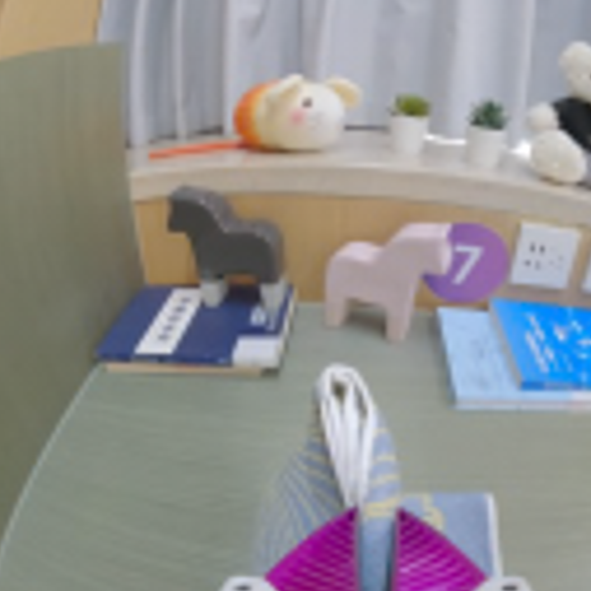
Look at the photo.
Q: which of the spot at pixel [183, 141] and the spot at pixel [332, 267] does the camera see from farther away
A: The spot at pixel [183, 141]
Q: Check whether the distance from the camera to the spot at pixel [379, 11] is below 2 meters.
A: Yep
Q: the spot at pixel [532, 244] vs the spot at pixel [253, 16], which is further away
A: The spot at pixel [253, 16]
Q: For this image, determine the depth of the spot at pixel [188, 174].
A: ~0.518 meters
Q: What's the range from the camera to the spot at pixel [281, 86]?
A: ~0.491 meters
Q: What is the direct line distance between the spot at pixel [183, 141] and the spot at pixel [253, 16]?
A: ~0.328 meters
